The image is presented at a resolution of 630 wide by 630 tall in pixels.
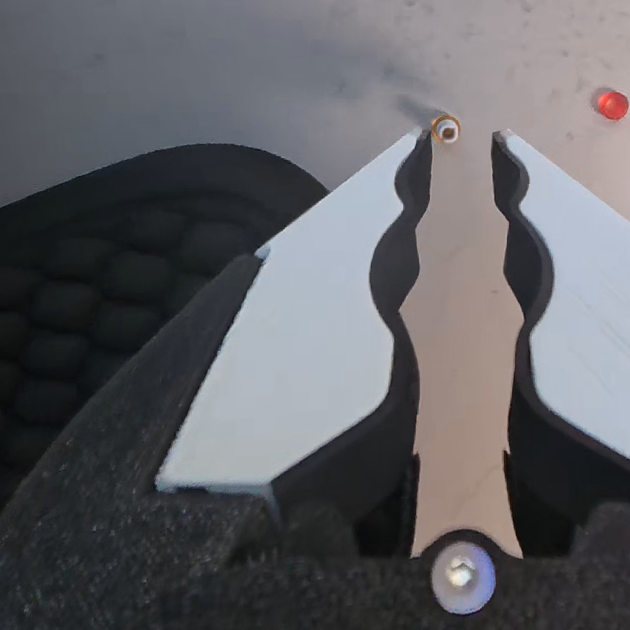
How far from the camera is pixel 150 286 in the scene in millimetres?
177

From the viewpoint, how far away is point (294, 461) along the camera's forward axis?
0.07 m

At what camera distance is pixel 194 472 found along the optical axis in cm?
7.4

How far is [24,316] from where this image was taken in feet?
0.61

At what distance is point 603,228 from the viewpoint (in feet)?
0.30
